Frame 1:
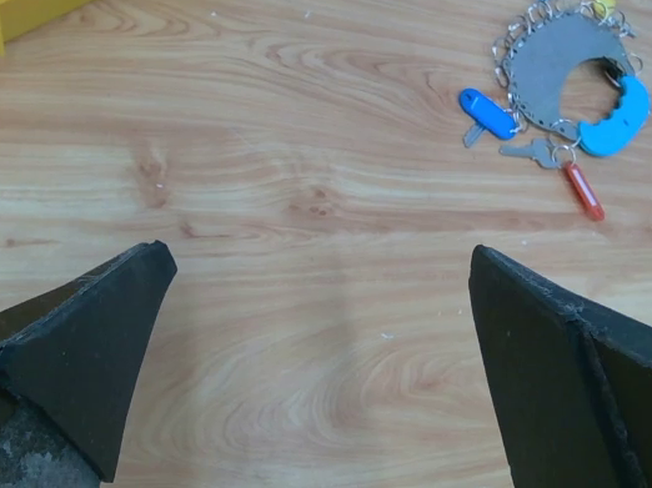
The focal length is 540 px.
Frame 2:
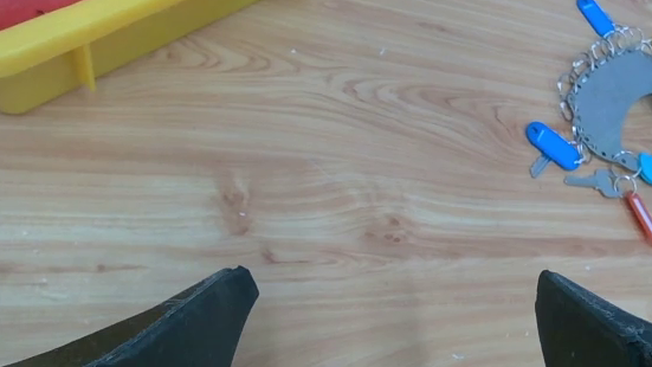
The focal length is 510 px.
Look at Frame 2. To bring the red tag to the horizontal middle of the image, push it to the left.
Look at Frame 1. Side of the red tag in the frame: right.
